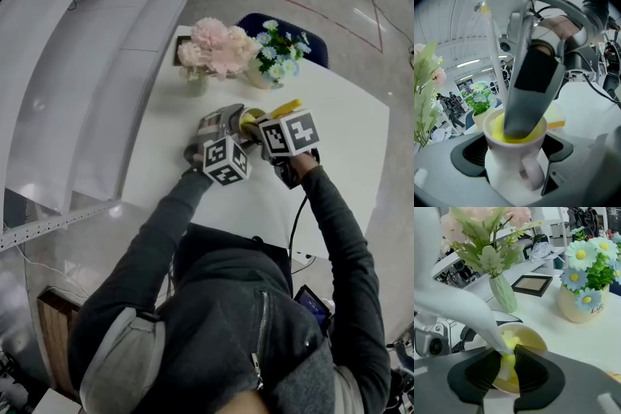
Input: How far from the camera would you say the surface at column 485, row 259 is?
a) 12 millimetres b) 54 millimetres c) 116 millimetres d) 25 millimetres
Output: c
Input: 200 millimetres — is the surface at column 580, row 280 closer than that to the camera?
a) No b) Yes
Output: b
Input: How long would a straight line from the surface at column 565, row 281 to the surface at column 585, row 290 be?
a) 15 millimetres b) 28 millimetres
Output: b
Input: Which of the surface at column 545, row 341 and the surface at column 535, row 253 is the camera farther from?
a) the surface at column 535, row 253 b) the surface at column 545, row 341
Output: a
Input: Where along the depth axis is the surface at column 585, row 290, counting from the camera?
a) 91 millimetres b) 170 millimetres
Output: a
